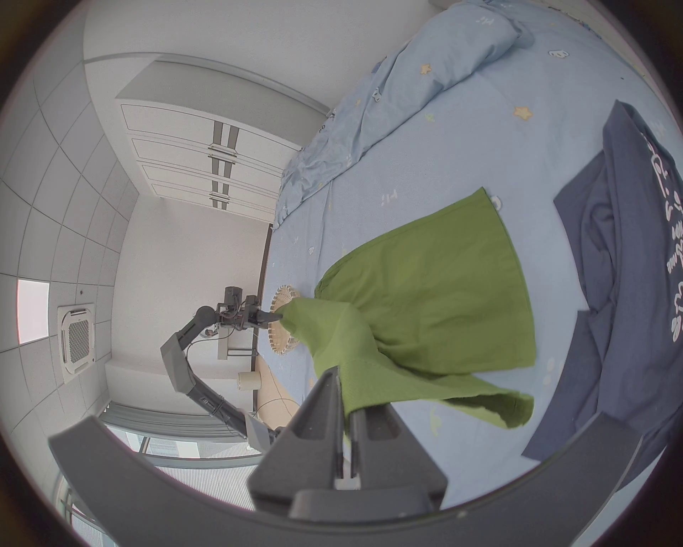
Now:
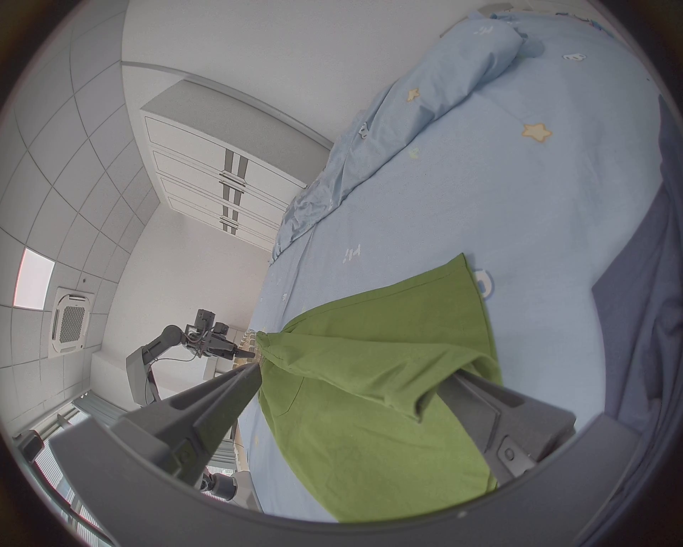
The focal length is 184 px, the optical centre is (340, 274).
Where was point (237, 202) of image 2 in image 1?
[228, 175]
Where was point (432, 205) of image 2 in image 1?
[454, 158]
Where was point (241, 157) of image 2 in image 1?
[232, 127]
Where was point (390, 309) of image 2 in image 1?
[438, 227]
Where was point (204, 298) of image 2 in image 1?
[207, 280]
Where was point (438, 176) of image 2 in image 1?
[455, 137]
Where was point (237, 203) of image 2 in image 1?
[228, 176]
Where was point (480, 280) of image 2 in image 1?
[494, 201]
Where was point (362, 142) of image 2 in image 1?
[377, 105]
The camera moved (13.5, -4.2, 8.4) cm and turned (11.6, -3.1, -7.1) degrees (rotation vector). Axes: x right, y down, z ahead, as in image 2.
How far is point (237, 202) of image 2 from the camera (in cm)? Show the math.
Same point in image 1: (228, 175)
Lens distortion: too large to triangulate
Depth ≈ 159.6 cm
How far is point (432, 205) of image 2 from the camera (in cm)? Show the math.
Same point in image 1: (454, 158)
Lens distortion: too large to triangulate
Depth ≈ 22.3 cm
